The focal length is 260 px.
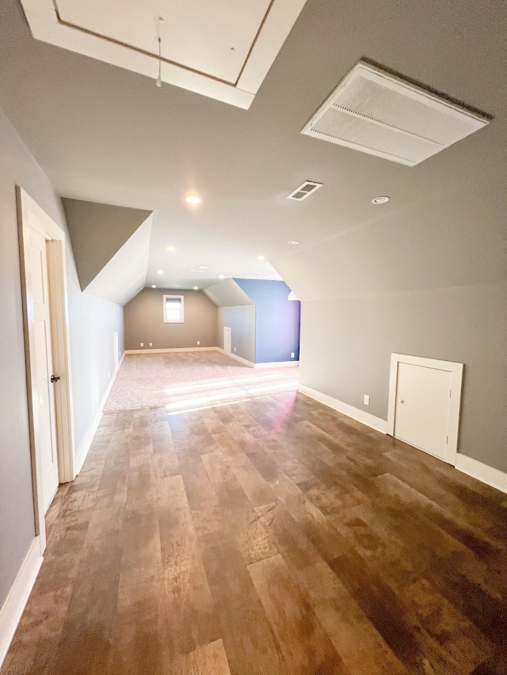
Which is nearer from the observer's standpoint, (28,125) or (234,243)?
(28,125)

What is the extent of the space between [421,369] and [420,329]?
0.46m

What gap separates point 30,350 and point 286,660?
1993 mm

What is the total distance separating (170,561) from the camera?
1.56 metres

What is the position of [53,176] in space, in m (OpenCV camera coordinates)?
(-1.51, -1.22, 1.94)

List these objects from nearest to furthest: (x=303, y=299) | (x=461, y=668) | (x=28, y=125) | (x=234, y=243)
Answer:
(x=461, y=668) < (x=28, y=125) < (x=234, y=243) < (x=303, y=299)

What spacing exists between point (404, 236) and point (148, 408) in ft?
13.7

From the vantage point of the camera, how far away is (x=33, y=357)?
1.55 metres

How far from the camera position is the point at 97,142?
1.54 meters

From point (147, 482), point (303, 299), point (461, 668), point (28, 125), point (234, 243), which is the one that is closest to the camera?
point (461, 668)

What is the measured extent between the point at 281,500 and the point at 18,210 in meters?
2.61

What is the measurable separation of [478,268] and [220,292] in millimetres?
7112

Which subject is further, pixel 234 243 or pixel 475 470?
pixel 234 243

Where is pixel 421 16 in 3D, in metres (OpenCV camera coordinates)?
(0.56, -1.07, 0.85)

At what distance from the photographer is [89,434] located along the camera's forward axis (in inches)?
119

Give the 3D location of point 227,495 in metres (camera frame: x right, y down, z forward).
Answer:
(-0.22, 1.32, 2.14)

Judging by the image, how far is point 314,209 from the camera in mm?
2414

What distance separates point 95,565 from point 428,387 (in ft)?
10.8

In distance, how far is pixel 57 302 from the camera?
7.09ft

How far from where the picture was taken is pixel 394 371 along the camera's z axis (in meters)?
3.24

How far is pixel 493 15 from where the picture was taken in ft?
2.72

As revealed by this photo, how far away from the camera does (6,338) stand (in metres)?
1.27
